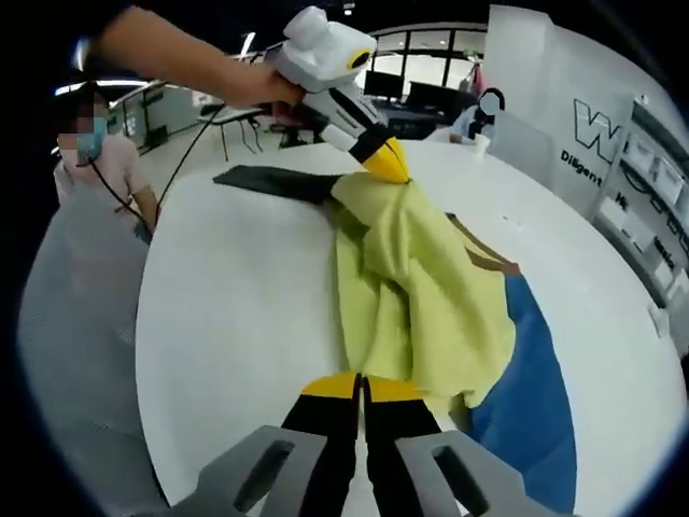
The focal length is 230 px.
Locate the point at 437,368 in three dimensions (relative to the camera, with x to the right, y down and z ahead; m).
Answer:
(0.059, 0.073, 0.147)

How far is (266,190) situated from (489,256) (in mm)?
356

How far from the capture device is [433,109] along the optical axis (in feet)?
6.70

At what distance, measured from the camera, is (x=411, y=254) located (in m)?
0.20

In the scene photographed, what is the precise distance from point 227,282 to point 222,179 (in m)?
0.30

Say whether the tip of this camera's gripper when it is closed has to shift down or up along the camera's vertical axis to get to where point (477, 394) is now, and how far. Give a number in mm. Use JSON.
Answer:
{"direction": "down", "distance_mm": 44}

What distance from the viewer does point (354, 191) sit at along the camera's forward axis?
0.24 metres

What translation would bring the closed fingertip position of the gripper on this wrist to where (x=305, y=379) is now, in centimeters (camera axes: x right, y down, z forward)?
(-4.9, 2.6, 2.3)

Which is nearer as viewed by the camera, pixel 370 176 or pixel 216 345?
pixel 216 345

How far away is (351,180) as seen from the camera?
0.25 meters

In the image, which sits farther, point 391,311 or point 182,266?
point 182,266

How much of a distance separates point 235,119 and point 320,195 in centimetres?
38.4

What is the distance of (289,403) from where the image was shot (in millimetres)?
136

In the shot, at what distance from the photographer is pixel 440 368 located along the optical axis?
0.486ft

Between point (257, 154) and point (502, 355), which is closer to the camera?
point (502, 355)

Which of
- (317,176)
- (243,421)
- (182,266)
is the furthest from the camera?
(317,176)

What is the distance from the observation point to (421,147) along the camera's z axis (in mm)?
647

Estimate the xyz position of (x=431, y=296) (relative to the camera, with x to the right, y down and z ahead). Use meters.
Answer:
(0.063, 0.023, 0.183)

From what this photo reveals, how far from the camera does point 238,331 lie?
6.79 inches

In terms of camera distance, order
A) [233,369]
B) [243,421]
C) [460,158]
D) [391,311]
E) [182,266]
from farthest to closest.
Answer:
[460,158] > [182,266] > [391,311] > [233,369] > [243,421]

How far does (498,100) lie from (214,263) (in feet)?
7.00

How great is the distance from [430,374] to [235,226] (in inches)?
11.17

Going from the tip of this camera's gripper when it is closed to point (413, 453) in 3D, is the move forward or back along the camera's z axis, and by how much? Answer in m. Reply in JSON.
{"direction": "back", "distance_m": 0.083}

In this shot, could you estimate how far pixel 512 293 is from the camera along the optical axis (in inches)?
8.73

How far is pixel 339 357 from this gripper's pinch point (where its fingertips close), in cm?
4.8

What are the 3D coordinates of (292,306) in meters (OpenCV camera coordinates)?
(-0.057, 0.033, 0.196)

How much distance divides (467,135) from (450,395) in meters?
2.03
